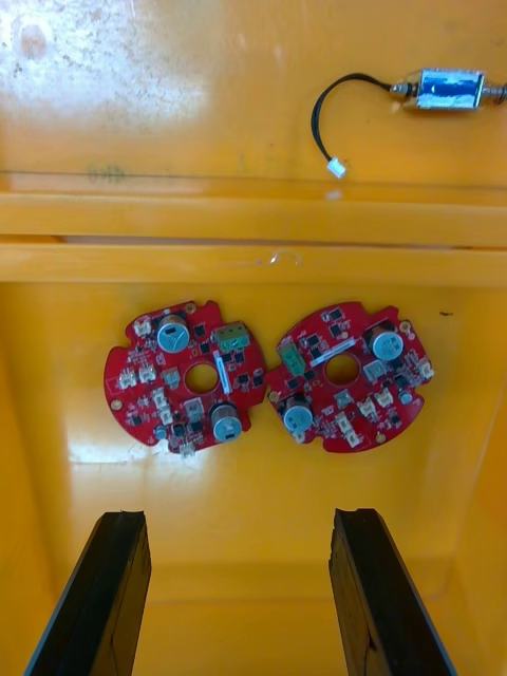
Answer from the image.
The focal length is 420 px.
Question: What does the circuit board seen at (390, 360) measure across? A rough figure will do.
Answer: about 9 cm

